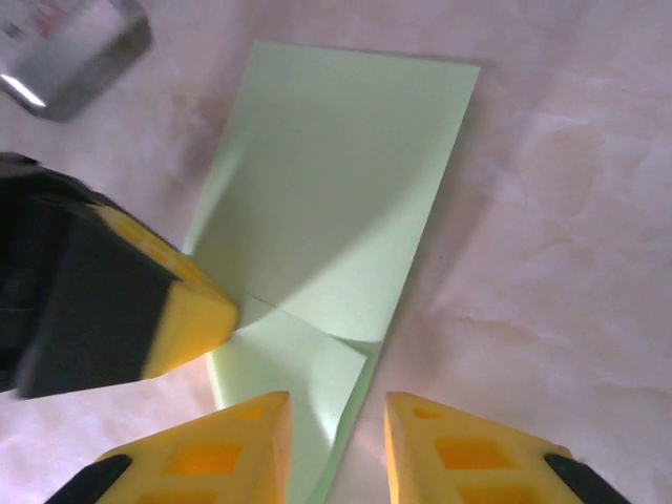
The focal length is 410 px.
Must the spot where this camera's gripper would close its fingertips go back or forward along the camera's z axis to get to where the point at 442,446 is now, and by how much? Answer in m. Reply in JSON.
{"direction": "back", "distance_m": 0.023}

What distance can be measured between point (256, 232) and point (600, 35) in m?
0.130

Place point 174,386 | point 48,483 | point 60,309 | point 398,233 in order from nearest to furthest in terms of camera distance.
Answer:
1. point 60,309
2. point 398,233
3. point 174,386
4. point 48,483

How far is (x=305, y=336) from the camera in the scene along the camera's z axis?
15.4cm

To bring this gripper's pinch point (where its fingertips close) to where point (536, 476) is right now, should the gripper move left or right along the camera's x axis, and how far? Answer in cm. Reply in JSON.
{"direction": "right", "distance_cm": 2.8}

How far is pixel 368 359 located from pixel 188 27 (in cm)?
16.7

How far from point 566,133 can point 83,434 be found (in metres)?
0.243

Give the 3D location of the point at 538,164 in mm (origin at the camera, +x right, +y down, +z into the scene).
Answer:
(61, -28, 124)

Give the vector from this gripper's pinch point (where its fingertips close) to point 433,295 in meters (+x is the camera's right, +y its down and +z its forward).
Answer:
(0.031, -0.023, 0.042)

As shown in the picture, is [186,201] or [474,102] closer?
[474,102]

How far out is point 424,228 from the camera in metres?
0.138

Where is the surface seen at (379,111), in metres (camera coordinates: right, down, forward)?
(0.015, -0.051, 0.147)

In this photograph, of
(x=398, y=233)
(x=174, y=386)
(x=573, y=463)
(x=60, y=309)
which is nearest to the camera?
(x=573, y=463)

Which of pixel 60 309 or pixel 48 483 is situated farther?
pixel 48 483

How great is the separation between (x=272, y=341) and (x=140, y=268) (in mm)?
57

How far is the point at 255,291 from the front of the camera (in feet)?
0.539

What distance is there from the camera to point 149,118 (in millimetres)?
194

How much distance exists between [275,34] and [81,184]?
9.5 cm

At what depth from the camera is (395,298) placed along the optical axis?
0.461 feet

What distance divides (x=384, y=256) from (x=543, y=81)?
0.240 ft

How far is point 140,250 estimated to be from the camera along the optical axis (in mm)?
130

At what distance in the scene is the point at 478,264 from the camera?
0.130 m

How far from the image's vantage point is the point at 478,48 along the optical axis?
134 millimetres

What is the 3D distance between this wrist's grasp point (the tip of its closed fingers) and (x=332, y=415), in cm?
5.8

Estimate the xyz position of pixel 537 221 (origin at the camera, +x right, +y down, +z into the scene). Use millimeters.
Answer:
(60, -11, 124)

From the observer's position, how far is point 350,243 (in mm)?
149

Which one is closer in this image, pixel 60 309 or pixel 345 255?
pixel 60 309
